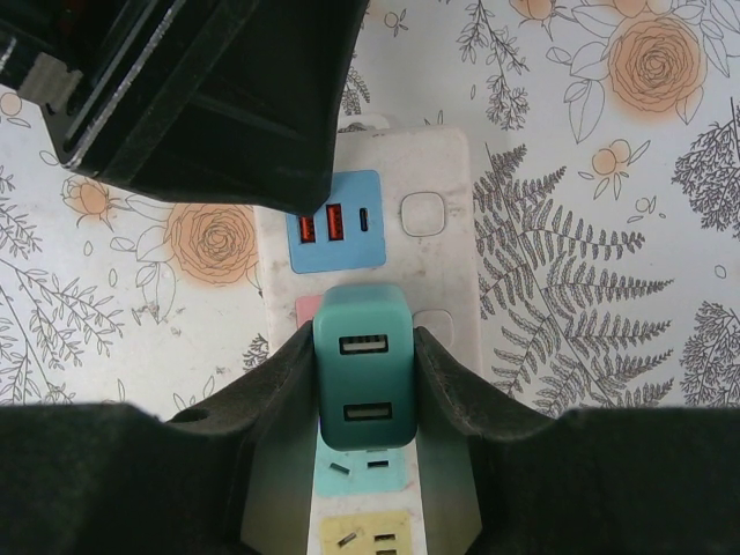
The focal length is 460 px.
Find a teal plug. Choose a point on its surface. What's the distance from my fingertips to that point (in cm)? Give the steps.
Where the fingertips would meet: at (366, 334), depth ≈ 14.9 cm
Teal plug: at (363, 324), depth ≈ 11.5 cm
Ahead = object depth - fingertip depth = 11.5 - 14.9 = -3.4 cm
Right of the fingertips ≈ 0.0 cm
Down from the fingertips ≈ -0.7 cm
Total distance = √(ahead² + right² + down²) = √((-3.4)² + 0.0² + (-0.7)²) = 3.5 cm
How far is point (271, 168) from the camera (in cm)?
12.5
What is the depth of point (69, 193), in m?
0.19
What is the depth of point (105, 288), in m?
0.19
